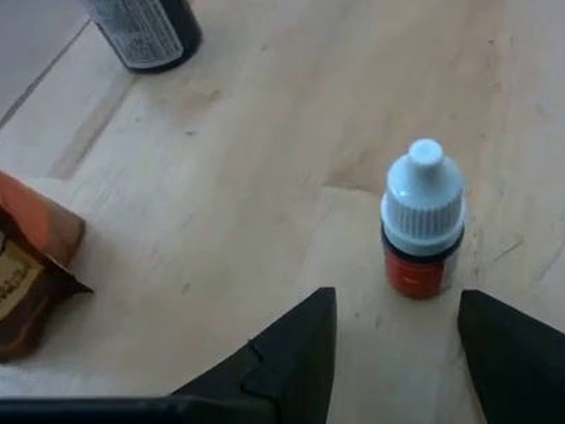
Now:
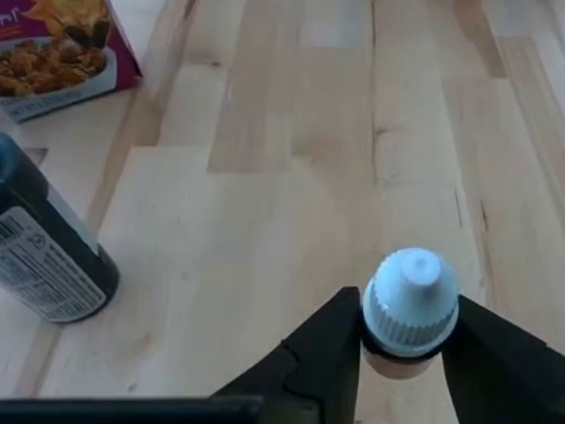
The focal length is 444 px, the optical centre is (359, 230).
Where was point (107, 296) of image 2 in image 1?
[184, 50]
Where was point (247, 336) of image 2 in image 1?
[319, 103]
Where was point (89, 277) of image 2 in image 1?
[166, 13]
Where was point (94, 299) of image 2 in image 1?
[172, 49]
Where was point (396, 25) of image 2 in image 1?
out of view
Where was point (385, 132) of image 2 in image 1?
out of view
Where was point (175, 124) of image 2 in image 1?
out of view
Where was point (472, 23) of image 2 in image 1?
out of view
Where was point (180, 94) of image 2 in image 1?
out of view
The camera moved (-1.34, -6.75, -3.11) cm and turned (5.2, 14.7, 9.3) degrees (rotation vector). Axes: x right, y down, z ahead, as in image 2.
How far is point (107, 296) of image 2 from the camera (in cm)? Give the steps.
Same point in image 1: (184, 50)
Lens distortion: small
Corrected for the turn = (184, 50) rotated by (-5.2, -14.7, -9.3) degrees = (14, 115)
Parallax in y = 115 − 296 = -181 px
Pixels from centre = 115 − 230 = -115 px
Depth = (focal length × move down − pixels from centre × move ahead) / parallax = (444 × (-6.75) − (-115) × (-3.11)) / (-181) = (-2997 − 357.65) / (-181) = -3354.65 / (-181) = 18.5 cm
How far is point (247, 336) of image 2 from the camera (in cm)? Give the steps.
Same point in image 1: (319, 103)
Lens distortion: small
Corrected for the turn = (319, 103) rotated by (-5.2, -14.7, -9.3) degrees = (183, 157)
Parallax in y = 157 − 336 = -179 px
Pixels from centre = 157 − 230 = -73 px
Depth = (focal length × move down − pixels from centre × move ahead) / parallax = (444 × (-6.75) − (-73) × (-3.11)) / (-179) = (-2997 − 227.03) / (-179) = -3224.03 / (-179) = 18.0 cm
